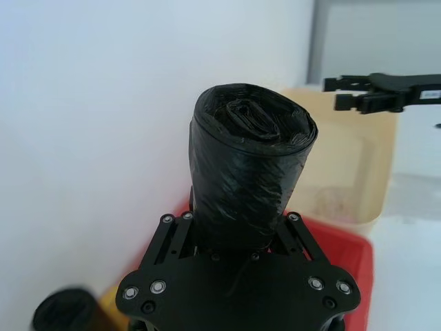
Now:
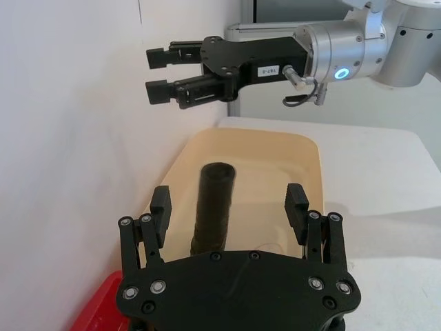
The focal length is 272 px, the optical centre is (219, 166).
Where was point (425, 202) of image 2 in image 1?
out of view
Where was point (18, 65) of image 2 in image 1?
[165, 24]
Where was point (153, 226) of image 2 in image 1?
on the gripper
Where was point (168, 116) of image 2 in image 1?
[254, 76]
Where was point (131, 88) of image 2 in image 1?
[229, 48]
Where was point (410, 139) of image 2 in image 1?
out of view
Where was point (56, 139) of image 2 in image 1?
[179, 81]
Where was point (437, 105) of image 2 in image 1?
out of view
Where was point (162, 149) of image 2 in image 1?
hidden
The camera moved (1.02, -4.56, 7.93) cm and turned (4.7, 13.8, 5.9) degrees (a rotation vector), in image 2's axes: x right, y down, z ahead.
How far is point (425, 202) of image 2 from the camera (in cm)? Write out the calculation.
Match in image 1: out of view, so can't triangulate
Estimated depth: about 51.0 cm
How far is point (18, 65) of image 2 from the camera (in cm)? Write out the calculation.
Match in image 1: (165, 24)
Lens distortion: small
Without the rotation = (165, 24) rotated by (-4.7, -13.8, -5.9) degrees = (81, 50)
Disparity in x = 81 - 18 = 63 px
Pixels from centre = 81 - 219 = -138 px
Depth = (focal length * move right - pixels from centre * move ahead) / disparity = (272 * 1.02 - (-138) * 7.93) / 63 = (277.44 - (-1094.34)) / 63 = 1371.78 / 63 = 21.8 cm
